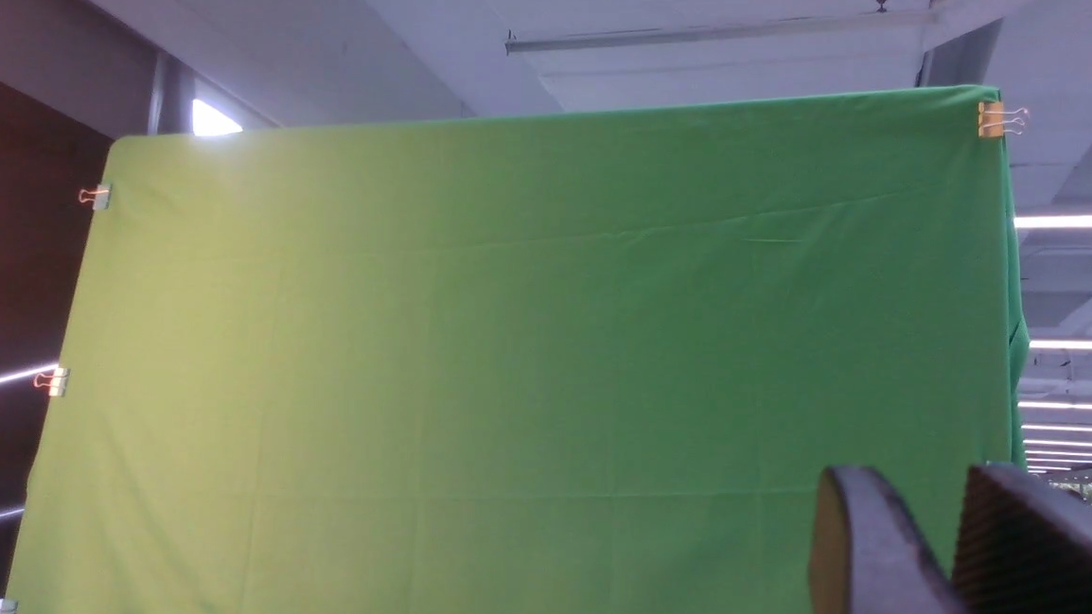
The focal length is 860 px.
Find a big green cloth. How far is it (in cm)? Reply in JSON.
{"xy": [521, 360], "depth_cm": 87.1}
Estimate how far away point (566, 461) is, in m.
0.83
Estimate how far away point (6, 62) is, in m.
2.40
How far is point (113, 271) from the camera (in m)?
1.03
